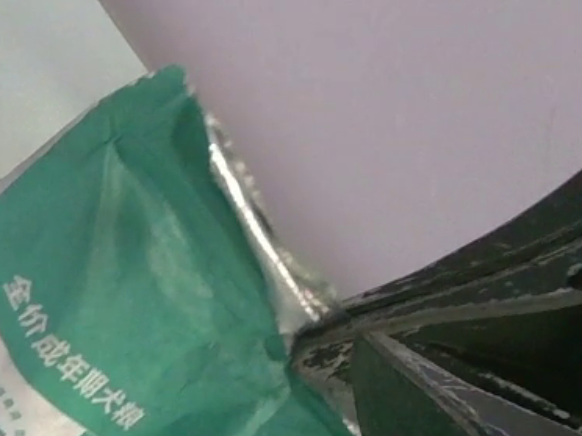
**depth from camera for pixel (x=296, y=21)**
29.8 inches

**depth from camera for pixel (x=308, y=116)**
31.1 inches

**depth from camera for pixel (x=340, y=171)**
31.5 inches

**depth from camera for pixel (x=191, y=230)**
7.1 inches

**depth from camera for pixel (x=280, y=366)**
7.8 inches

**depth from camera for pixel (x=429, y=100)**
29.0 inches

